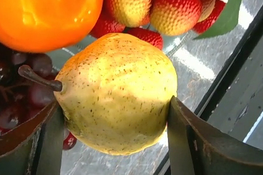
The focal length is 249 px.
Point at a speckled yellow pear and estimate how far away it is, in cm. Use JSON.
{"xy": [117, 93], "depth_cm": 11.9}
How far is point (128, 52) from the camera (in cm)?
12.9
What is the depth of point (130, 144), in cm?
13.2
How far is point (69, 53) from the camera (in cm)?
22.8
